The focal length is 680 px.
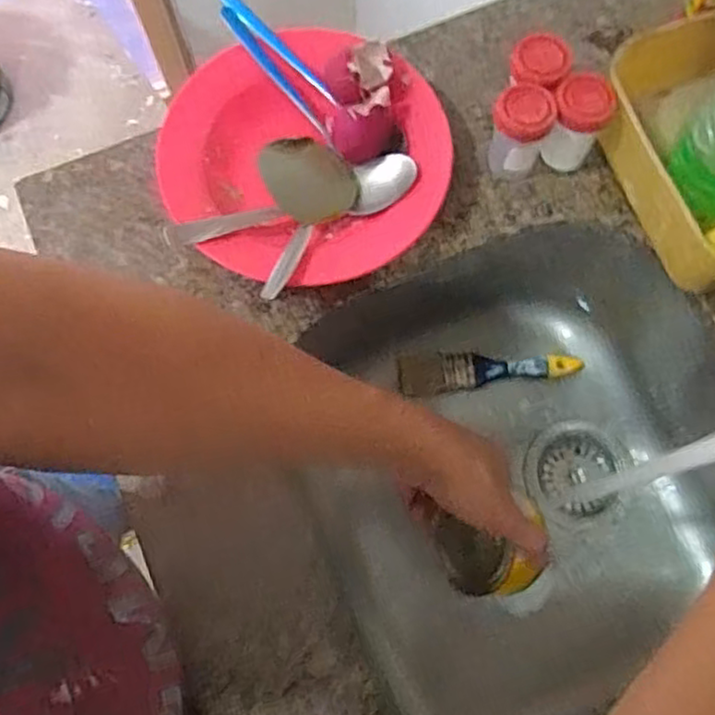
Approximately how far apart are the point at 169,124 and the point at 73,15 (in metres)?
0.581

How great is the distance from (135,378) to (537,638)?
0.490 m

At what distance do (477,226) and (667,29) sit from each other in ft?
0.646

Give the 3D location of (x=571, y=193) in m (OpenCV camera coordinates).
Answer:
(0.170, -0.130, 0.536)

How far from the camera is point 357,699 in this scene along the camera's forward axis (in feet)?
1.414

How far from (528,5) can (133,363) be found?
0.492 metres

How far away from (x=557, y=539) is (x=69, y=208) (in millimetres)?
530

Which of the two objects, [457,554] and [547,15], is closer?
[457,554]

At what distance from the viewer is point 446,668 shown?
0.644 m

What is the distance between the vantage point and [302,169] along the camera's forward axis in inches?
20.17

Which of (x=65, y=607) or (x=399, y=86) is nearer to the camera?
(x=65, y=607)

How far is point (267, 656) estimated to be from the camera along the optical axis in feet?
1.452

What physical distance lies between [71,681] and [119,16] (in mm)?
1604

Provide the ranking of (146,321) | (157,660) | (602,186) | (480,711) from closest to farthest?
(146,321) < (157,660) < (602,186) < (480,711)

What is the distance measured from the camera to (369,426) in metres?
0.398

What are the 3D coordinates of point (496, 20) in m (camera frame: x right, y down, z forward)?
(0.122, -0.295, 0.597)

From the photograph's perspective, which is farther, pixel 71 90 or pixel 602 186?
pixel 71 90

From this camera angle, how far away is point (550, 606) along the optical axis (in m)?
0.636

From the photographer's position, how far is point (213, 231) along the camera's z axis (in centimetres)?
49.8

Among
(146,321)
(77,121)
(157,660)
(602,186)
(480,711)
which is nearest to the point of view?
(146,321)

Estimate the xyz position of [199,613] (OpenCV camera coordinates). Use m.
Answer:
(-0.105, 0.170, 0.451)

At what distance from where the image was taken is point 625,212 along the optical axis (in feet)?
1.744

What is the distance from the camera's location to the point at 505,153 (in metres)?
0.510
